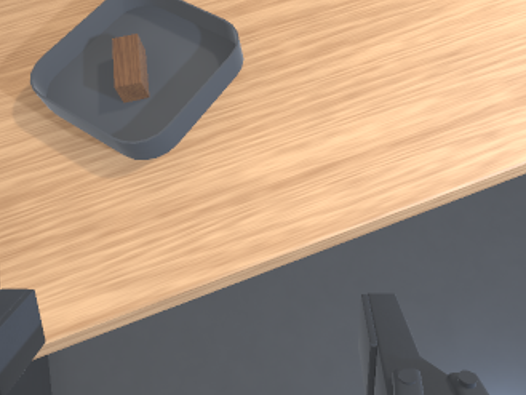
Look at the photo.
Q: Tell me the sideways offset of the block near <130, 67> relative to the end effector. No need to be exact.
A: 14 cm to the left
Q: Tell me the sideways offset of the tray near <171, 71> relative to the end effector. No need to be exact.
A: 10 cm to the left
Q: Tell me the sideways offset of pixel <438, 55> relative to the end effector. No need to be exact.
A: 17 cm to the right
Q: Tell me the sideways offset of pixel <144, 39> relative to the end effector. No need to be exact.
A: 14 cm to the left
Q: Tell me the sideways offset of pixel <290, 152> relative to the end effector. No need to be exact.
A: 2 cm to the right
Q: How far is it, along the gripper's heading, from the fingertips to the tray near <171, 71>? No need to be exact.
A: 36 cm
